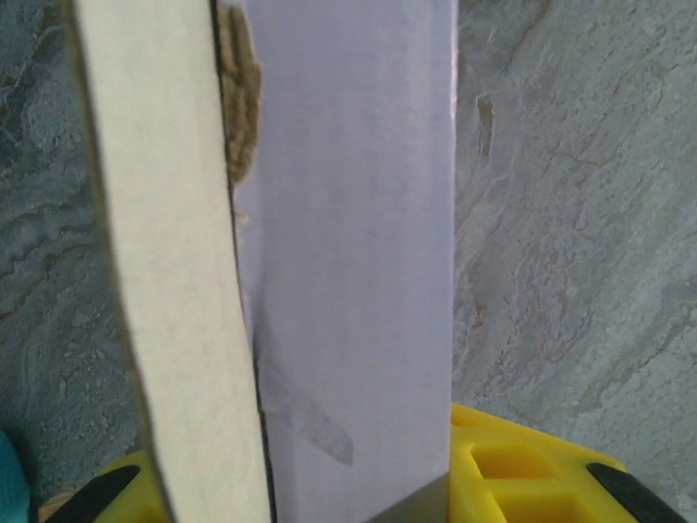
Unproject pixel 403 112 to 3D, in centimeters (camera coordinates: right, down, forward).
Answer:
(0.6, -1.9, 5.3)

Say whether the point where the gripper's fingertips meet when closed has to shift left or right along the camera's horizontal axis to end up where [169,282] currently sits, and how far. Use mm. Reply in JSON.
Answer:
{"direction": "left", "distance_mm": 20}

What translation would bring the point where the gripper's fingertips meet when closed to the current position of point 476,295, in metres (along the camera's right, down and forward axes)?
(0.053, -0.020, 0.095)

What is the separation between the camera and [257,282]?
0.183 ft

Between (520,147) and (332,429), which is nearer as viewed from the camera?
(332,429)

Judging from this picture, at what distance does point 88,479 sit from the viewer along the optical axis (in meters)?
0.235

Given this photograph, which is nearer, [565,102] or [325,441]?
[325,441]

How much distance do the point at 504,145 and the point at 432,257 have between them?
140 mm

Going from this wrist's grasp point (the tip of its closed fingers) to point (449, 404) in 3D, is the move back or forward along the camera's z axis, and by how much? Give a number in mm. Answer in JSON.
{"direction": "back", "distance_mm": 31}

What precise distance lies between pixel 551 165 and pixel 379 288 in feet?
0.488

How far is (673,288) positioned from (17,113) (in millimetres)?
316

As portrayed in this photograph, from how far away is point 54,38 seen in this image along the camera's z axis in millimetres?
205

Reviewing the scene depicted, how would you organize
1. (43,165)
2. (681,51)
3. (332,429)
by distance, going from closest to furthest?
(332,429) < (681,51) < (43,165)

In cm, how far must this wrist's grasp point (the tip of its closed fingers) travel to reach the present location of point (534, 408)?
12.9

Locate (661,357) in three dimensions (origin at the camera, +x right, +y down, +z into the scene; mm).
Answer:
(130, 40, 178)

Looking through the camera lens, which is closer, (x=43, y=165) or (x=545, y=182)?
(x=545, y=182)

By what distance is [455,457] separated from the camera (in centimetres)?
6.5

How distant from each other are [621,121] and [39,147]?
270 millimetres

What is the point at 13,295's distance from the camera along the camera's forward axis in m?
0.228

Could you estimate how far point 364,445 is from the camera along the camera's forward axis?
6.2cm

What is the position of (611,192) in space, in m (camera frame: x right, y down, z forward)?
(0.106, -0.029, 0.174)

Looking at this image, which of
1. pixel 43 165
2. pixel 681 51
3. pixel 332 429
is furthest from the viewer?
pixel 43 165

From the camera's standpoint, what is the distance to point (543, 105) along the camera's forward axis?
0.174m

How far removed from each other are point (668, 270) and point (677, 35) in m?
0.091

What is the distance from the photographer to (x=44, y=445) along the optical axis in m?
0.237

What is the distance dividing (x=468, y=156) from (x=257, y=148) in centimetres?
14.5

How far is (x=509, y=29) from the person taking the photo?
0.565ft
